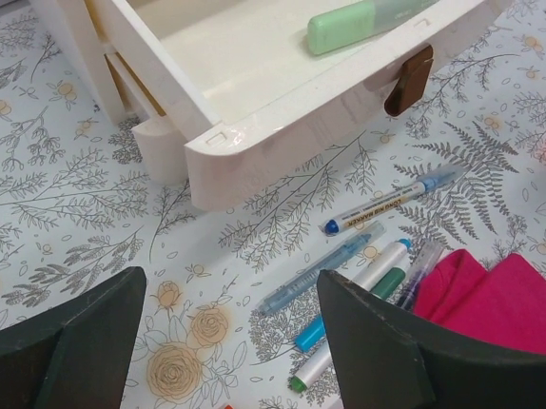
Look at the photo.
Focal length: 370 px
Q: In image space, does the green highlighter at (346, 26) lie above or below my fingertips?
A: The green highlighter at (346, 26) appears above the fingertips in the shot.
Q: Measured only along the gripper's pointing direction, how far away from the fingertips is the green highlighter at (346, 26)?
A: The green highlighter at (346, 26) is 17.5 cm ahead.
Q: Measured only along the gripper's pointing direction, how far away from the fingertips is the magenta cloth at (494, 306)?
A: The magenta cloth at (494, 306) is 5.4 cm ahead.
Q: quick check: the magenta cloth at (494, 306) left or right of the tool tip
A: Right for the magenta cloth at (494, 306).
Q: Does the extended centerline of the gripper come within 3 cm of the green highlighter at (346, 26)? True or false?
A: False.
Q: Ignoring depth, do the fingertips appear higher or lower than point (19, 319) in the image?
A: In the image, the fingertips appear higher than point (19, 319).
